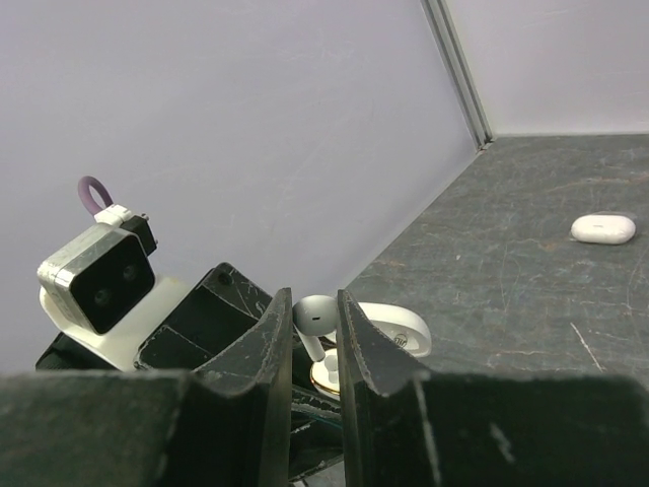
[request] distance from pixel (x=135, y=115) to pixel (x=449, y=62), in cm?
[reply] 60.8 centimeters
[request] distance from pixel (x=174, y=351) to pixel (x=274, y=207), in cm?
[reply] 52.1 centimeters
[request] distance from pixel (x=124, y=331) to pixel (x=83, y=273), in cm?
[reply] 4.1 centimeters
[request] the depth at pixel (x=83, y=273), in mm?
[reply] 176 millimeters
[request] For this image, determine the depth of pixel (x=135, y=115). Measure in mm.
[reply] 557 millimeters
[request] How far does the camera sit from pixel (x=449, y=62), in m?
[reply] 0.801 meters
